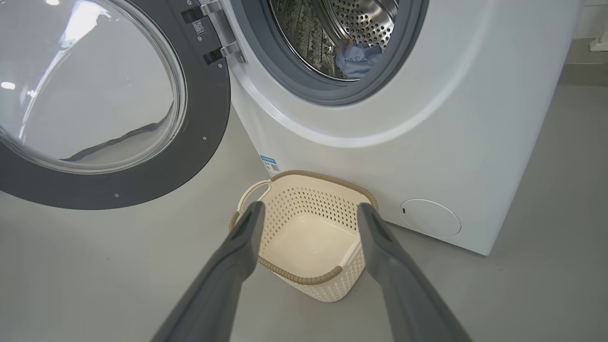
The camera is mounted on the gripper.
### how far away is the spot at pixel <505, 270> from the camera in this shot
Around 37.9 cm

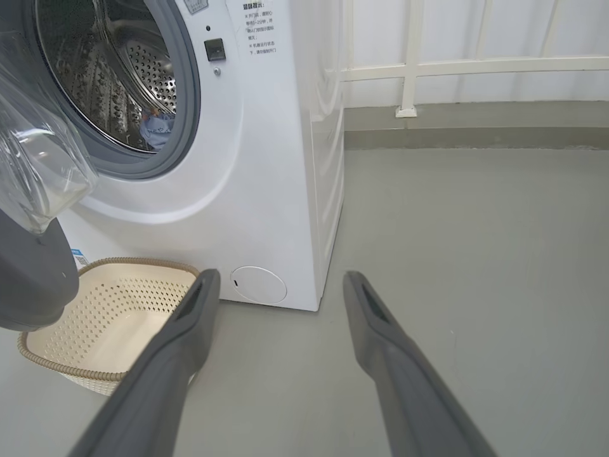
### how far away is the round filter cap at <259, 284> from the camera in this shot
Around 54.0 cm

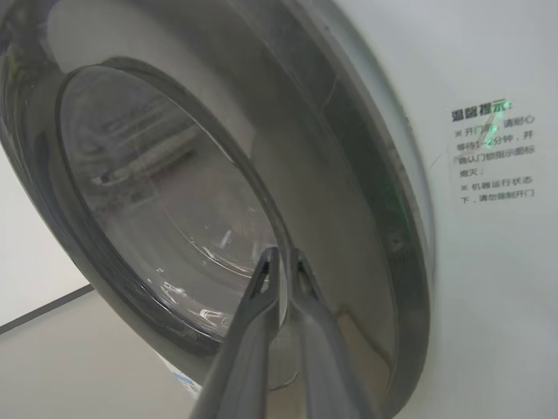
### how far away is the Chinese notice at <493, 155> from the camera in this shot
Around 10.3 cm

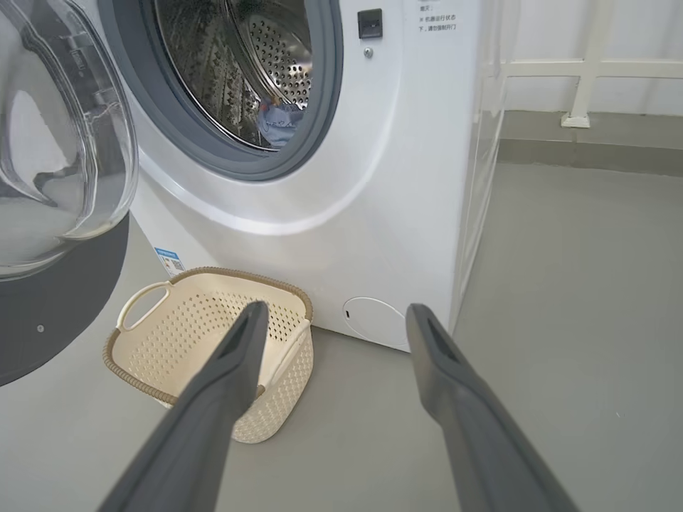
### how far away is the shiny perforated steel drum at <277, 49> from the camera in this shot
Around 57.1 cm

